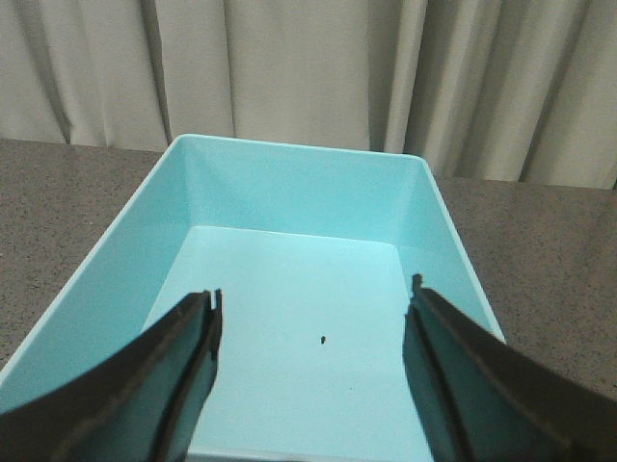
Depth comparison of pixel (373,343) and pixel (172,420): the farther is pixel (373,343).
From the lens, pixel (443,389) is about 0.093 m away.
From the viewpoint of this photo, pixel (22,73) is 0.594 m away.
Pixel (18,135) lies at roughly 0.644 m from the camera.
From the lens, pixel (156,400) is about 0.081 m away.
